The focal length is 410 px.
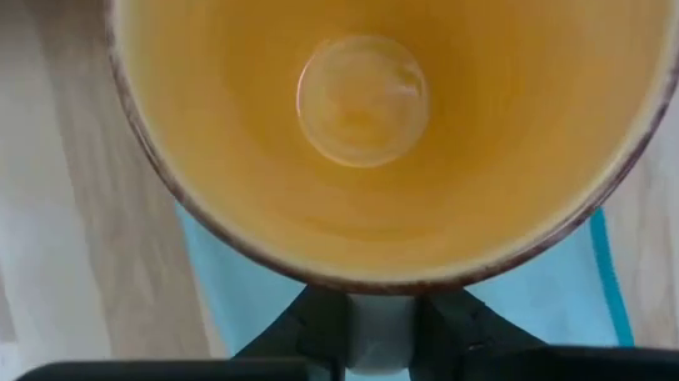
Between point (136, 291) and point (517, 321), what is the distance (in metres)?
0.173

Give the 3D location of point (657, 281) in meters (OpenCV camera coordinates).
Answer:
(0.145, 0.042, 0.186)

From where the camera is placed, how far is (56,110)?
0.175 m

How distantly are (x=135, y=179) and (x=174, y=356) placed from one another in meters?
0.084

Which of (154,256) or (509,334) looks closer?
(509,334)

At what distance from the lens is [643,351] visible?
0.121ft

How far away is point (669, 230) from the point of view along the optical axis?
0.605 ft

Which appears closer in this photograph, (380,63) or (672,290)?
(380,63)

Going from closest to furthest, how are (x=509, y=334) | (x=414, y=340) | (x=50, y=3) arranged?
(x=509, y=334) → (x=414, y=340) → (x=50, y=3)

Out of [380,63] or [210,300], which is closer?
[380,63]

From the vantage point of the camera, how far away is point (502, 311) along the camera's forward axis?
0.180m

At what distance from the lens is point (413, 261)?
60 mm

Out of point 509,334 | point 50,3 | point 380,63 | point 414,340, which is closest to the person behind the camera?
point 509,334

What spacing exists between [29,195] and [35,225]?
0.014 metres

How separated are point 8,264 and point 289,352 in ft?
0.623

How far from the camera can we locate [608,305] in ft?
0.595

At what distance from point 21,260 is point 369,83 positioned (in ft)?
0.584

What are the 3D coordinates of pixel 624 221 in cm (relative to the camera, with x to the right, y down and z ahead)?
(12.7, 1.4, 18.3)

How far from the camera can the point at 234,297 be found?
181 millimetres

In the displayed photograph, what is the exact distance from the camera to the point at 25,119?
175mm

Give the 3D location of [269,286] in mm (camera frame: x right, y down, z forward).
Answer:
(-32, 43, 181)

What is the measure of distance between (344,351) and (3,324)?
0.618ft

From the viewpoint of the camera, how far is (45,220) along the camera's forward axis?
0.179m
